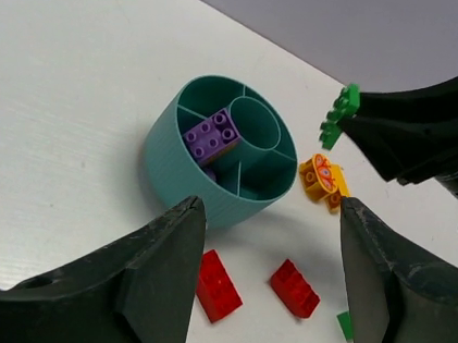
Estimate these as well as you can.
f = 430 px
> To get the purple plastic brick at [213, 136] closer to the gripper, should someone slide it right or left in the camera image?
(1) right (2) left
(1)
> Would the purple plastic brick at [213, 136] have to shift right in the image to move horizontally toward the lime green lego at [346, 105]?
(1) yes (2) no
(1)
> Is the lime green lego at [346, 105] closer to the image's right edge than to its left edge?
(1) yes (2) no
(1)
